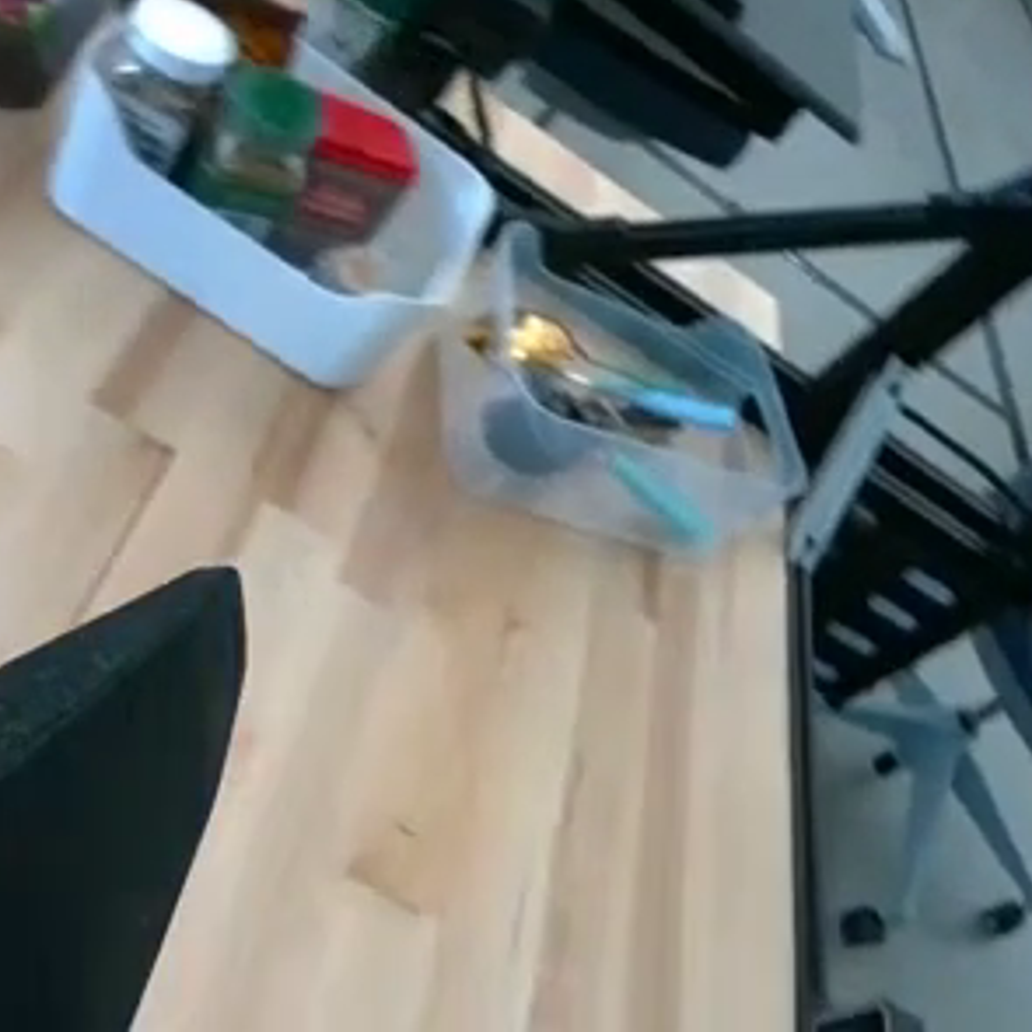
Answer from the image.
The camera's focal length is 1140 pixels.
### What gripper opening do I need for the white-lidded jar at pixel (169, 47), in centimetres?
About 5.1 cm.

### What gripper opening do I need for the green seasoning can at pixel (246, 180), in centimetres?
About 4.1 cm.

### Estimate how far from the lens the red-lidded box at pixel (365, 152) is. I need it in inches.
About 22.2 in.

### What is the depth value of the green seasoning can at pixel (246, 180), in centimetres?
About 51.5 cm.

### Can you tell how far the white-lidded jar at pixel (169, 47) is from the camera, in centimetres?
About 48.4 cm.

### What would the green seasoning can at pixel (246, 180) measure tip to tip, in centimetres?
About 7.2 cm.

